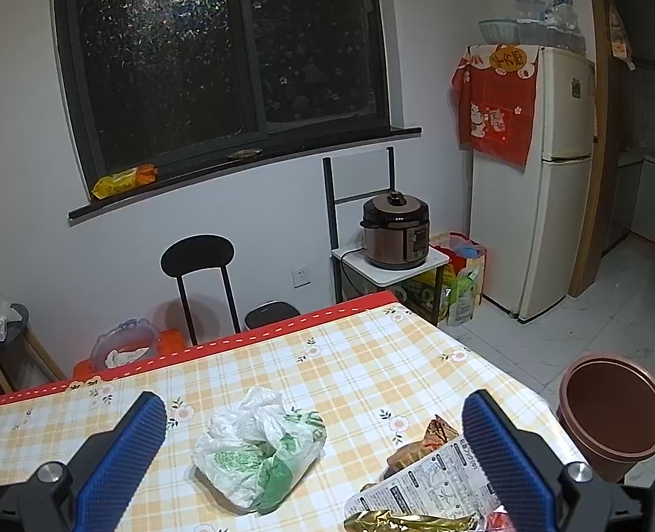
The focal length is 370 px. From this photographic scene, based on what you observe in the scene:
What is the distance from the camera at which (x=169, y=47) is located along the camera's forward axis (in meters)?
1.162

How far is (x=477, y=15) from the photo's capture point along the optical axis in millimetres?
1582

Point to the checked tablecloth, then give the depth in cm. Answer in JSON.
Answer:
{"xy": [326, 365], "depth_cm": 63.7}

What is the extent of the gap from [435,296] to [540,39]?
1.302m

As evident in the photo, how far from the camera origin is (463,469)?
0.328m

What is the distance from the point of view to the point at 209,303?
5.030ft

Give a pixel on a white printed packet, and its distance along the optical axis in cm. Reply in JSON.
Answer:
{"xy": [429, 484], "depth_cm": 32.4}

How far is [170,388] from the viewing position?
610 millimetres

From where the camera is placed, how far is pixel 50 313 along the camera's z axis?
116.7 centimetres

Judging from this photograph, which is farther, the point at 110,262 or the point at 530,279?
the point at 530,279

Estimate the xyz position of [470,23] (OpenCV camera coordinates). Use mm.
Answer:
(773, -1323, 1585)

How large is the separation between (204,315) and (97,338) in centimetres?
48.8

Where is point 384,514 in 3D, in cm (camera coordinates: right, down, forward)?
(5.9, 24.5, 30.5)

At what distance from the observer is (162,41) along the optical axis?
1138mm

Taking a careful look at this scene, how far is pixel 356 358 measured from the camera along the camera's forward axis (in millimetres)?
647

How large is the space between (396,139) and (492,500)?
161.8 centimetres

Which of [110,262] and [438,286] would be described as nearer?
[110,262]

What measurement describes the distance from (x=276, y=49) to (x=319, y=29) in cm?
24.1
